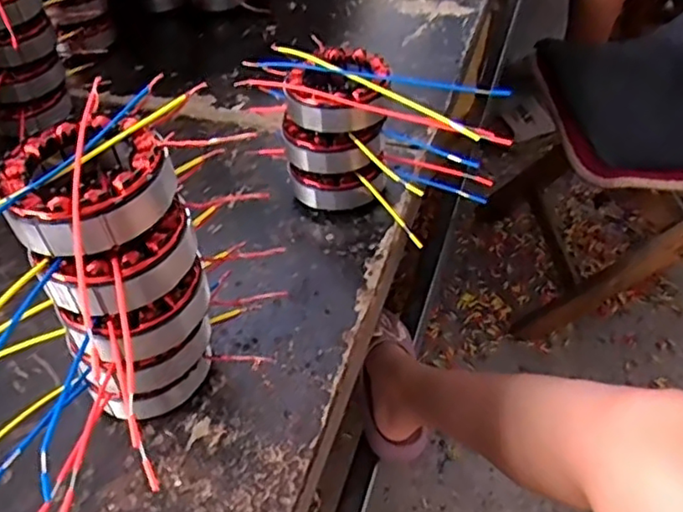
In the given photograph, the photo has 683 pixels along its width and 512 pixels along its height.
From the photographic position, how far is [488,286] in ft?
3.91

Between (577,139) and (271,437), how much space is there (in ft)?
2.31

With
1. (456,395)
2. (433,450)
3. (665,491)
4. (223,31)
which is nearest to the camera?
(665,491)

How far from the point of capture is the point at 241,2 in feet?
2.79

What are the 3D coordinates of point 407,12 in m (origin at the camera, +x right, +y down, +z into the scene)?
(0.087, -0.323, 0.835)

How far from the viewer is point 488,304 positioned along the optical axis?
1163mm

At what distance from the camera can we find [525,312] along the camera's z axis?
1.14 m

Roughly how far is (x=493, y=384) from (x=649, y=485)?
22.1cm

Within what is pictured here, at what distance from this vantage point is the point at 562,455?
20.21 inches

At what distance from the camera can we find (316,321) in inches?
18.53

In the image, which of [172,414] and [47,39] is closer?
[172,414]

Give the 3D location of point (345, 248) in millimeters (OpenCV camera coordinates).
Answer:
(3, -7, 527)

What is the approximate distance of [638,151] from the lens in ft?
3.53

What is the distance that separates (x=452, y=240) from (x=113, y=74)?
0.72 m

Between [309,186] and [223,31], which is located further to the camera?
[223,31]

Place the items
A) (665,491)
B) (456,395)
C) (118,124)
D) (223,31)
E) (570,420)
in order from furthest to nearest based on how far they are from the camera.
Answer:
(223,31), (456,395), (570,420), (665,491), (118,124)

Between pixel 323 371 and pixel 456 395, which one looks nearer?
pixel 323 371

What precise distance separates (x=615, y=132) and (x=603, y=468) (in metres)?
0.77

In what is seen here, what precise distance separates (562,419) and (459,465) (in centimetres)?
48.1

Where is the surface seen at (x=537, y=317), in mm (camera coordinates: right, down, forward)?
(335, 106, 1092)

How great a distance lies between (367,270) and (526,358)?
2.183 feet

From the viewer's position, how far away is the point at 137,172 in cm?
30.2

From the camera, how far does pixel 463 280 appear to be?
1.20 meters
